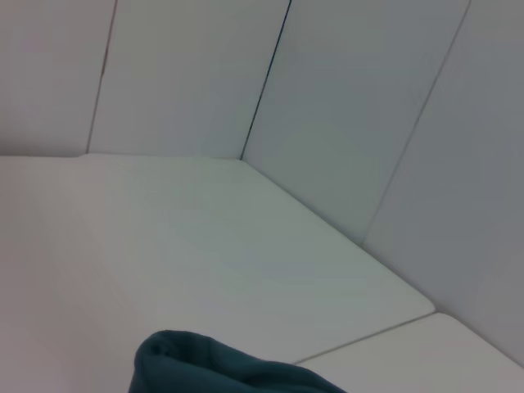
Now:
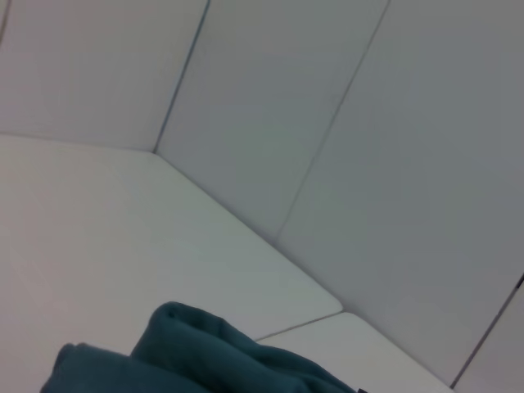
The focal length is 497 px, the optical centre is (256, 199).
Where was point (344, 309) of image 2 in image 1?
[436, 310]
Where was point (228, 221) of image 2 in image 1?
[315, 224]
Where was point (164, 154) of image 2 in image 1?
[250, 160]
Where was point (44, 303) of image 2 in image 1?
[161, 312]
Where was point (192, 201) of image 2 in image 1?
[279, 206]
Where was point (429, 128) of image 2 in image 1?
[520, 125]
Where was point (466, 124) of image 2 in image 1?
out of view
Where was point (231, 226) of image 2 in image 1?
[318, 229]
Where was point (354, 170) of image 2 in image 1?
[441, 170]
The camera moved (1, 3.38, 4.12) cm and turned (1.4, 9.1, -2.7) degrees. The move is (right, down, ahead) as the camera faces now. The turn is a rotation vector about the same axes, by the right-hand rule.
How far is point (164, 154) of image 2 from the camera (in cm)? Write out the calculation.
Match in image 1: (250, 160)
Lens distortion: small
Corrected for the turn = (250, 160) rotated by (-1.4, -9.1, 2.7) degrees = (172, 170)
Disparity in y = 170 - 154 = 16 px
Pixels from centre = 170 - 199 = -29 px
Depth = (focal length × move down - pixels from centre × move ahead) / disparity = (497 × 3.38 - (-29) × 4.12) / 16 = (1679.86 - (-119.48)) / 16 = 1799.34 / 16 = 112.5 cm
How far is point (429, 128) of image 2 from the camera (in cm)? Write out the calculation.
Match in image 1: (520, 125)
Lens distortion: small
Corrected for the turn = (520, 125) rotated by (-1.4, -9.1, 2.7) degrees = (428, 152)
Disparity in y = 152 - 128 = 24 px
Pixels from centre = 152 - 199 = -47 px
Depth = (focal length × move down - pixels from centre × move ahead) / disparity = (497 × 3.38 - (-47) × 4.12) / 24 = (1679.86 - (-193.64)) / 24 = 1873.5 / 24 = 78.1 cm
